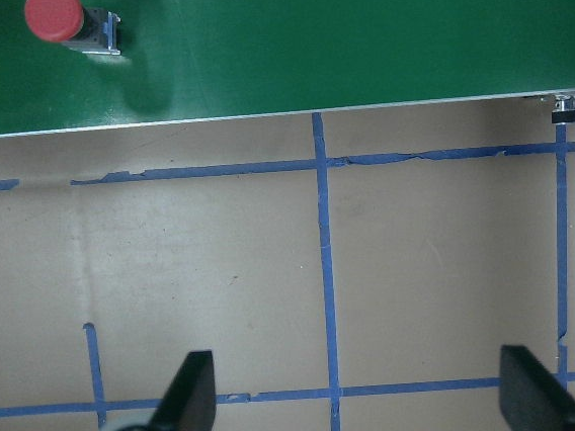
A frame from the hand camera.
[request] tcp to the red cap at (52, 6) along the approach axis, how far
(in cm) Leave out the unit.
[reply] 15.5
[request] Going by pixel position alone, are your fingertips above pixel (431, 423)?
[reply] yes
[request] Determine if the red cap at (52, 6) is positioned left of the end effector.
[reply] yes
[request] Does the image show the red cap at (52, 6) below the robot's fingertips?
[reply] no
